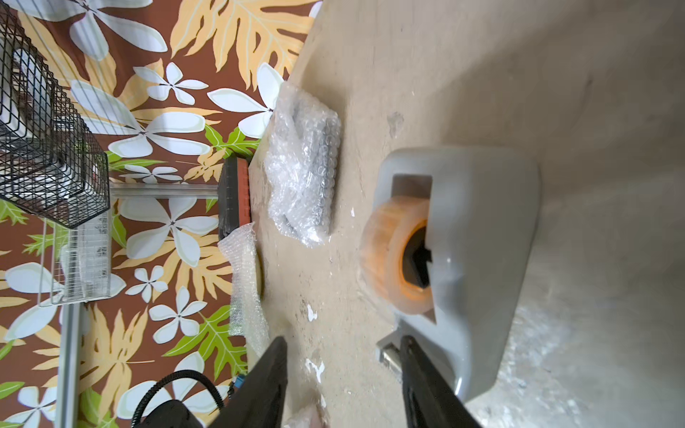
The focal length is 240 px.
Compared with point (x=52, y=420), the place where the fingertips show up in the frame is higher.
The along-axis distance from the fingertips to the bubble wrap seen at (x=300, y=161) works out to 17cm.
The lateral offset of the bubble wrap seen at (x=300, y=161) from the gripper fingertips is 4cm to the left.
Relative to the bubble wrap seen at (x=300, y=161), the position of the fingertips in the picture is lower.
